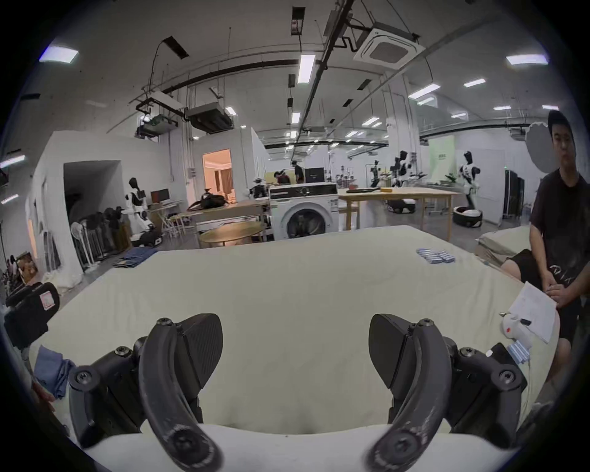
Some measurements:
Estimate depth: the spot at pixel (285, 152).
1. 70.2 ft
2. 25.9 ft
3. 42.6 ft
Answer: 2
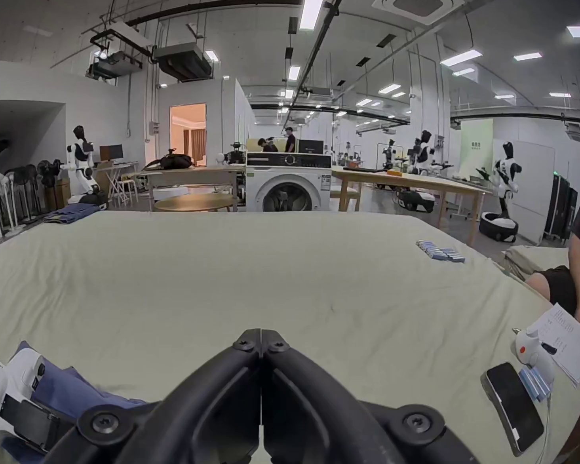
Estimate depth: the spot at pixel (139, 66).
1. 7.0 ft
2. 3.8 ft
3. 12.6 ft
Answer: 3
